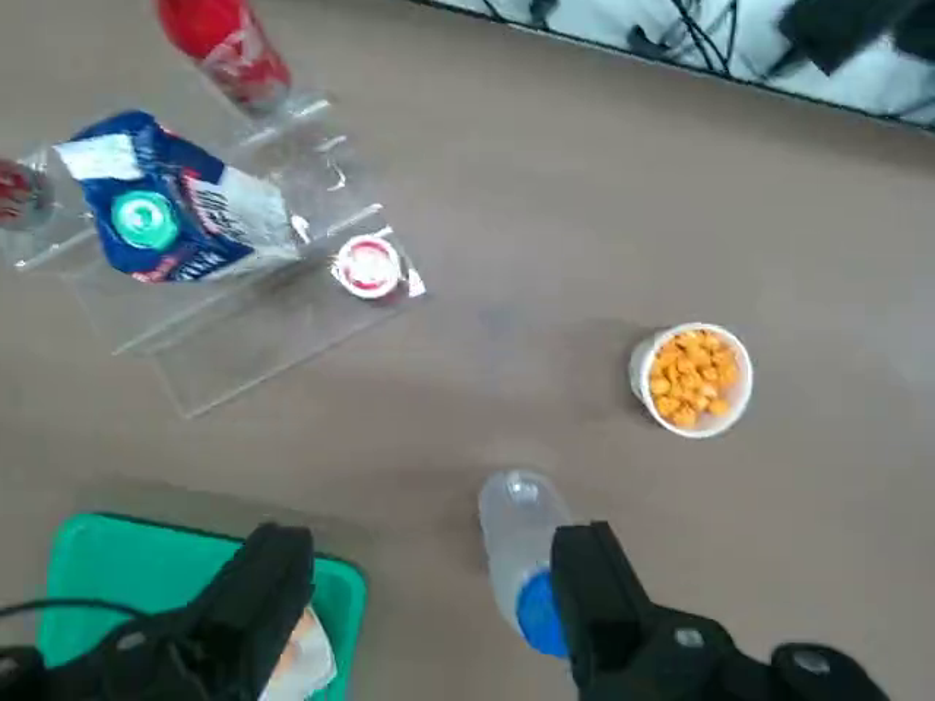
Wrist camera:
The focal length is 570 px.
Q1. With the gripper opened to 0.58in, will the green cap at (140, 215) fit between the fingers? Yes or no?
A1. No.

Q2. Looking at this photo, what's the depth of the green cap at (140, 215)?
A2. About 32.9cm.

